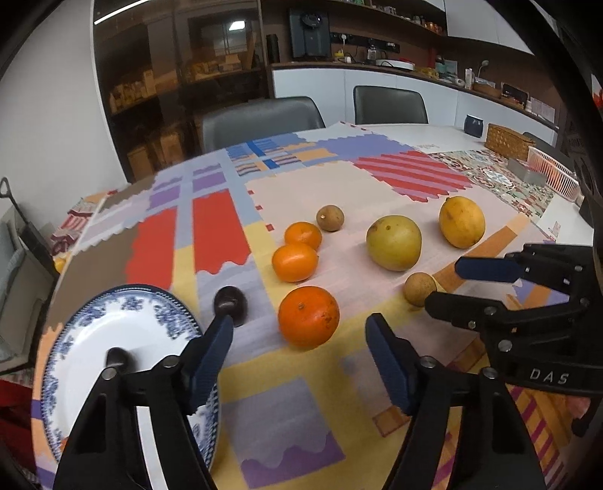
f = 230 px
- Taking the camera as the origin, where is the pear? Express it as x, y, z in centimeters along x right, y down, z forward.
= [7.5, -1.1, 17.1]
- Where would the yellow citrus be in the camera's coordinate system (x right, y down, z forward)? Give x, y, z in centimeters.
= [16.2, -3.4, 18.6]
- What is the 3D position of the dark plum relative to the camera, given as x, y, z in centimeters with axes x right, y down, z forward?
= [-4.9, 3.5, 16.1]
